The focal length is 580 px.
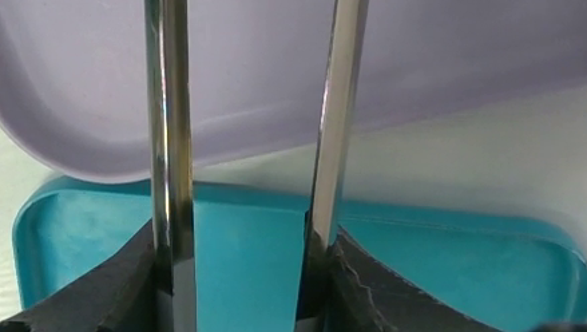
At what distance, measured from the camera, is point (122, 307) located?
0.271 feet

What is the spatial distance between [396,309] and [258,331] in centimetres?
13.3

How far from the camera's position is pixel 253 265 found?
195 millimetres

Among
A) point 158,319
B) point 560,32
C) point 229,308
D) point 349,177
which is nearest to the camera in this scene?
point 158,319

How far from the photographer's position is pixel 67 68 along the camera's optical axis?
16.4 cm

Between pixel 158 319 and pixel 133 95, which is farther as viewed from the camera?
pixel 133 95

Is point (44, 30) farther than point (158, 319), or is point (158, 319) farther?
point (44, 30)

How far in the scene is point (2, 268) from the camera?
0.20m

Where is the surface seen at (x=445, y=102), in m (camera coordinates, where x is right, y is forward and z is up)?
(0.041, 0.161, 0.017)

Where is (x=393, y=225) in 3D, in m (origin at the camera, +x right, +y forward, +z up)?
(0.031, 0.185, -0.019)

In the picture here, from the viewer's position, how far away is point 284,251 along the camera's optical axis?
19.1 centimetres

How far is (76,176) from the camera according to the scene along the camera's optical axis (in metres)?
0.17

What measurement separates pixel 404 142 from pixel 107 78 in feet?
0.29

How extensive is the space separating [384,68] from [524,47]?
1.44 inches

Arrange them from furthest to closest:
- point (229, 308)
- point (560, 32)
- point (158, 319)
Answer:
point (229, 308), point (560, 32), point (158, 319)

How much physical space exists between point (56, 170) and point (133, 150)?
0.02 m

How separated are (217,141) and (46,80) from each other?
0.05 metres

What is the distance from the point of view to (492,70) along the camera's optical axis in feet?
0.52

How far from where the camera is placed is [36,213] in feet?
0.61

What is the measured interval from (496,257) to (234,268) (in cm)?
8.5

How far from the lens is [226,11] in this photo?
155mm

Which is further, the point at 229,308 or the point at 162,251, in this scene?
the point at 229,308

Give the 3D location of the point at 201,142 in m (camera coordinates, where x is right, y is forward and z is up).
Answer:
(-0.028, 0.172, 0.007)
